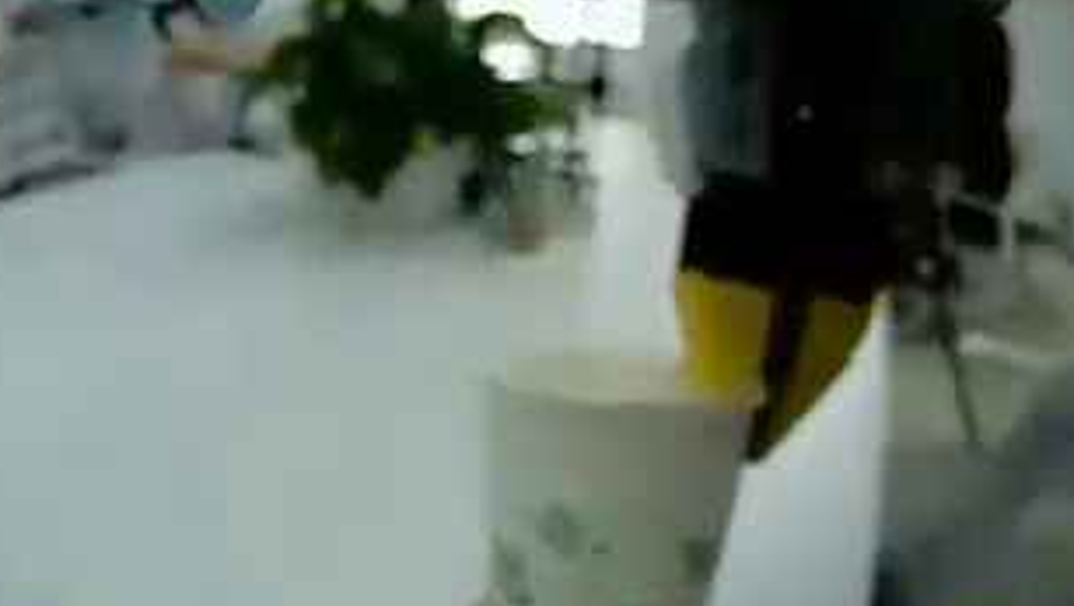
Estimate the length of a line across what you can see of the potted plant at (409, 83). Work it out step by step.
Actual size ≈ 27.0 cm
Edge pixels: (315, 166), (489, 14)
Size in pixels = sqrt((489 - 315)^2 + (166 - 14)^2) = 231 px
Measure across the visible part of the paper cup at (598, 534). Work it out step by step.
Actual size ≈ 5.3 cm
Edge pixels: (491, 534), (722, 534)
Size in pixels = 722 - 491 = 231 px
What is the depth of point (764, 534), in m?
0.39
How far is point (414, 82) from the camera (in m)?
0.76
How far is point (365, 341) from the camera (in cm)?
60.8
